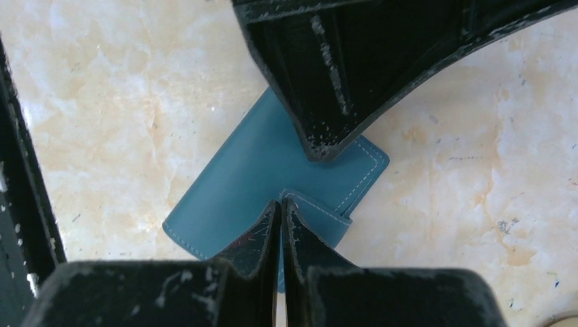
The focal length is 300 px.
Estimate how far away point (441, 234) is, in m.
0.185
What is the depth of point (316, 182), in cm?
15.8
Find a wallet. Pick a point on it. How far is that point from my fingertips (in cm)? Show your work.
Where the fingertips would meet: pixel (281, 206), depth ≈ 14.9 cm
Wallet: pixel (260, 170), depth ≈ 15.7 cm
Ahead = object depth - fingertip depth = 15.7 - 14.9 = 0.8 cm
Right of the fingertips ≈ -1.2 cm
Down from the fingertips ≈ -1.8 cm
Straight-line distance = √(ahead² + right² + down²) = √(0.8² + (-1.2)² + (-1.8)²) = 2.3 cm
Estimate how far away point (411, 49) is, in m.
0.090
